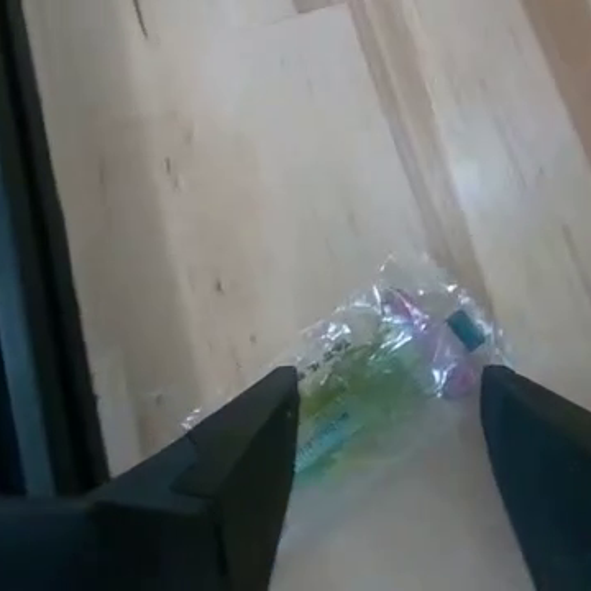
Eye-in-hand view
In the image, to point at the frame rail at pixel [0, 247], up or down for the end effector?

Up.

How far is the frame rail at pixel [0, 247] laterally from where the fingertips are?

Left 3.5 in.

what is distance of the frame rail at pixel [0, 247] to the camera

About 4.8 in.

